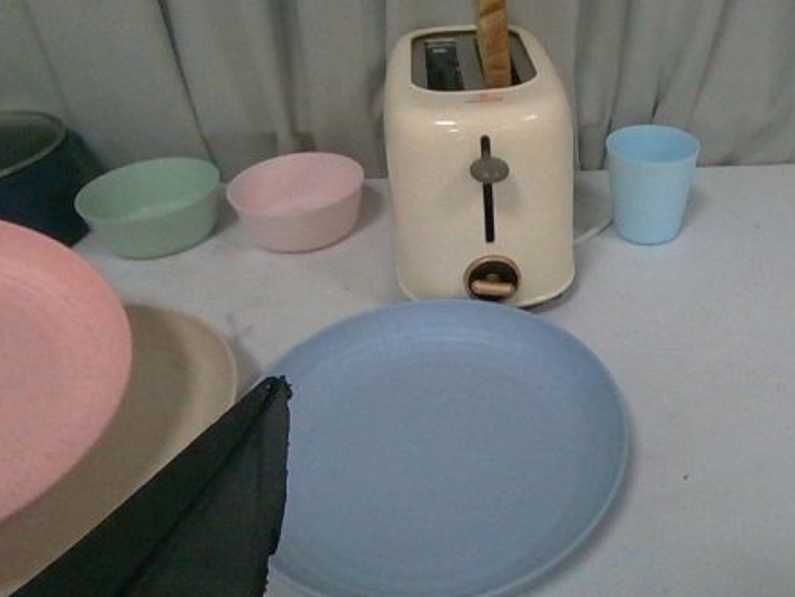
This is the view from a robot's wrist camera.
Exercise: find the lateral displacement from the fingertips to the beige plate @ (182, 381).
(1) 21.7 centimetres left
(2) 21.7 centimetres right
(1) 21.7 centimetres left
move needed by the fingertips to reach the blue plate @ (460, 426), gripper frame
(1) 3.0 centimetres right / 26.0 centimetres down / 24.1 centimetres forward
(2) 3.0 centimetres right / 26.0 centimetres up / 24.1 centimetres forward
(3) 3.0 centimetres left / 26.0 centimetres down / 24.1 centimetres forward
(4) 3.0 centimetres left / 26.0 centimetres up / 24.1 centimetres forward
(3) 3.0 centimetres left / 26.0 centimetres down / 24.1 centimetres forward
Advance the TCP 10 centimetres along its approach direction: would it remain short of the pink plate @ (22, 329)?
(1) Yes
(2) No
(1) Yes
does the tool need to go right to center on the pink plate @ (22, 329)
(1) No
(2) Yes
(1) No
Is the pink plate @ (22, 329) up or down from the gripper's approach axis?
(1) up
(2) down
(2) down
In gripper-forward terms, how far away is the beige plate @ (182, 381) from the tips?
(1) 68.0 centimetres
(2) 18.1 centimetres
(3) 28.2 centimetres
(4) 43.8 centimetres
(3) 28.2 centimetres
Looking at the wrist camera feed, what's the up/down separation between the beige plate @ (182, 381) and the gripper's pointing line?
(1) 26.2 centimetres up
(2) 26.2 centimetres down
(2) 26.2 centimetres down
